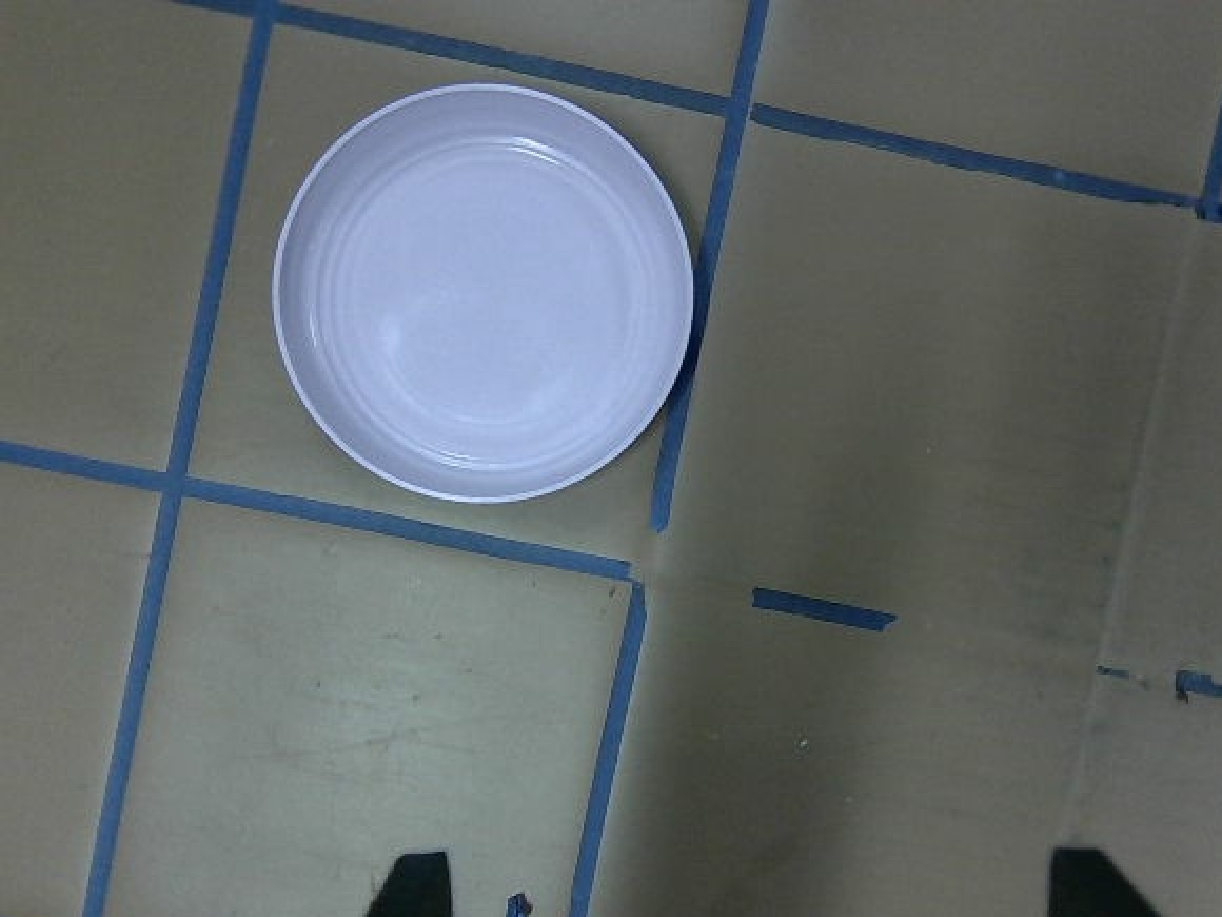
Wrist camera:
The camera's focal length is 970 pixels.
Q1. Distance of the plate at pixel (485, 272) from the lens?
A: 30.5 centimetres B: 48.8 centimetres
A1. B

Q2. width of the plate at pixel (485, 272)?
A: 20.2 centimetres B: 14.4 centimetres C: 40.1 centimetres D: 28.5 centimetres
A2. A

